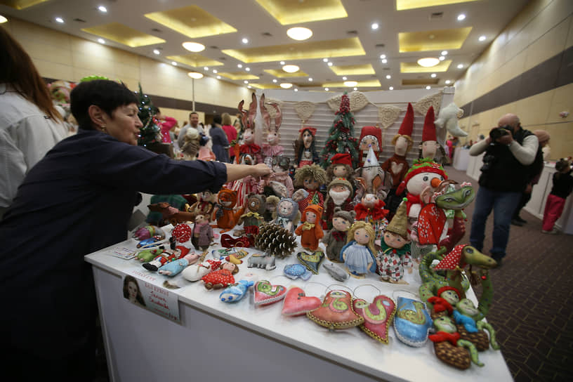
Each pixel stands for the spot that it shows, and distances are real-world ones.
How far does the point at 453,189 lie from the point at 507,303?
77.9 inches

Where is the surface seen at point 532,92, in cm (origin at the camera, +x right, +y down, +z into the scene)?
(575, -231, 594)

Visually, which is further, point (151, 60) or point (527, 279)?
point (151, 60)

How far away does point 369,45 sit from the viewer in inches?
290

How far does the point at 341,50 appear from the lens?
8.71 m

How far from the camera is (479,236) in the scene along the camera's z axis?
3004mm

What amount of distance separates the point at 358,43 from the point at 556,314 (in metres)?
8.12

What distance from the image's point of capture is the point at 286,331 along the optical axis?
37.0 inches

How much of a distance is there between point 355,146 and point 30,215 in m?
2.24

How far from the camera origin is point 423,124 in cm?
212

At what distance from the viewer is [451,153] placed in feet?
40.0

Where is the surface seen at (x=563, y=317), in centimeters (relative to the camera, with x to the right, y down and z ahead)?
(247, 113, 227)

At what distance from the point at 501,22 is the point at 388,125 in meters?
7.15

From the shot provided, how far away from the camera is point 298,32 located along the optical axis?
617 centimetres

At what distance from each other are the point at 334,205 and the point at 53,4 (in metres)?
8.43

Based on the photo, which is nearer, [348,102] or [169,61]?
[348,102]

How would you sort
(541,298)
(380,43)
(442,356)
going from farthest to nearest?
(380,43), (541,298), (442,356)

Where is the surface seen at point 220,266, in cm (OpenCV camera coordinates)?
(-36, 41, 138)

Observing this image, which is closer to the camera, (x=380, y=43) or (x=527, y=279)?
(x=527, y=279)

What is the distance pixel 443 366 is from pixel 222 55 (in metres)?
10.3

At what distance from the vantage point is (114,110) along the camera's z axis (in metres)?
1.20

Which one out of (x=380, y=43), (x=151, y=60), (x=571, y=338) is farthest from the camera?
(x=151, y=60)

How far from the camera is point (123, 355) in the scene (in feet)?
4.83
